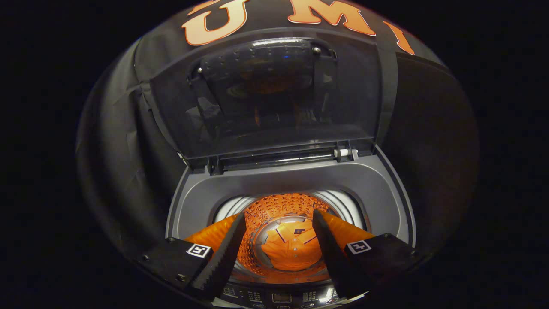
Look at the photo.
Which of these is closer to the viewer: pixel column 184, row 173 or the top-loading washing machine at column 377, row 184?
top-loading washing machine at column 377, row 184
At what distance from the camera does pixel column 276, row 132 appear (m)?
0.22
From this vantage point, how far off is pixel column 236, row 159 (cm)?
25
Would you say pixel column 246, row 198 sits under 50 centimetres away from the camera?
Yes
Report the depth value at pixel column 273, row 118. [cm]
20
